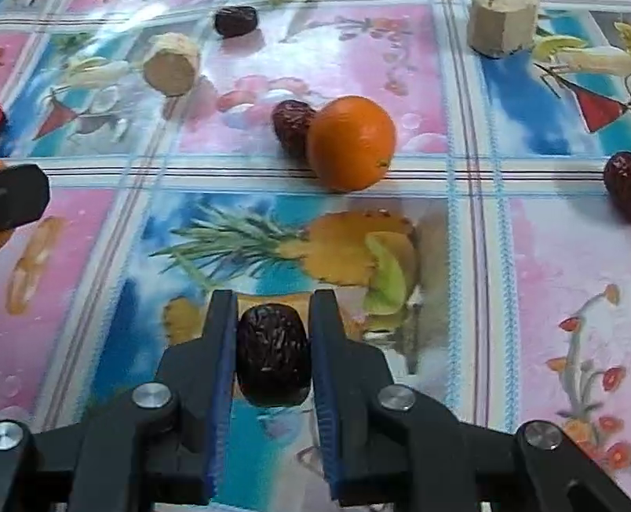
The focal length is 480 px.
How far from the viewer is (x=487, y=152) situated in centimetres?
18.5

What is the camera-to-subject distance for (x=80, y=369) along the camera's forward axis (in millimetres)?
161

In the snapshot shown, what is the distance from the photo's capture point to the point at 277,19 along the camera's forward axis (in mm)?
255

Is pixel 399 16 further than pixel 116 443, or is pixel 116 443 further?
pixel 399 16

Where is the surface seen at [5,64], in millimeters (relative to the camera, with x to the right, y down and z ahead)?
(-224, -132, 276)

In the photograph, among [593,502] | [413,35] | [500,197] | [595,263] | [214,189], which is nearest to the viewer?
[593,502]

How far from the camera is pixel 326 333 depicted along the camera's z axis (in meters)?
0.105

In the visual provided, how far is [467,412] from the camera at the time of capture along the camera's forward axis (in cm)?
13.8

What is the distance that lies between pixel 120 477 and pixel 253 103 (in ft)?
0.621

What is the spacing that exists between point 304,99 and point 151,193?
83mm

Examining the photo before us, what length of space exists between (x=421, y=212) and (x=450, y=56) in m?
0.095

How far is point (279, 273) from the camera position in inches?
6.78

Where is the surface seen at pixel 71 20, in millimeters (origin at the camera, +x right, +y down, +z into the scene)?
(-177, -168, 289)

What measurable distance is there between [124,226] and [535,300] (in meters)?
0.162

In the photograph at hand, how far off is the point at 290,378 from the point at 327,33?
19.8 centimetres

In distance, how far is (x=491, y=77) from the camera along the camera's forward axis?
0.207 m

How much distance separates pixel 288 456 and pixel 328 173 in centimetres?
9.7

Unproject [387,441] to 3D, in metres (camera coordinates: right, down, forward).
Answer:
(0.013, 0.032, 0.078)

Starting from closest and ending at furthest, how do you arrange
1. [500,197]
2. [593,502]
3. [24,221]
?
[593,502] < [24,221] < [500,197]

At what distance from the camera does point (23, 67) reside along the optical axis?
276 mm

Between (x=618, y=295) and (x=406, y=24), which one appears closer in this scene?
(x=618, y=295)

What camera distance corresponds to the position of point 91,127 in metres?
0.230
